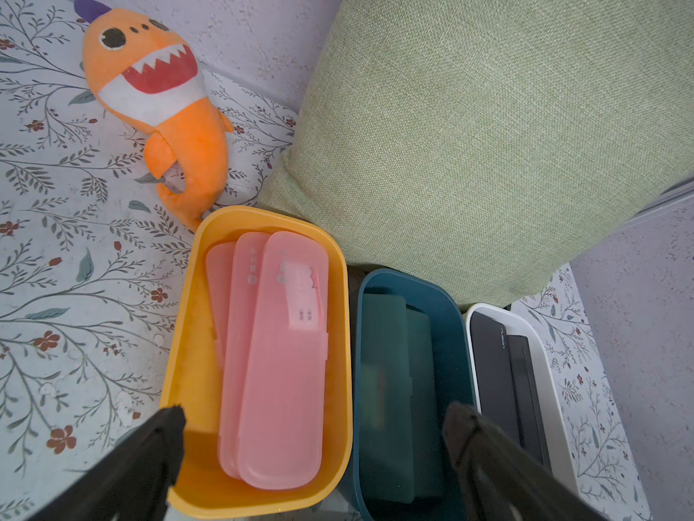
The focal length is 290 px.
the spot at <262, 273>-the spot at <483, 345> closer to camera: The spot at <262, 273>.
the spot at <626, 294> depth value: 71 cm.
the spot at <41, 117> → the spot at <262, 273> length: 29 cm.
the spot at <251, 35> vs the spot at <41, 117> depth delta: 13 cm.
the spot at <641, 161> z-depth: 28 cm.
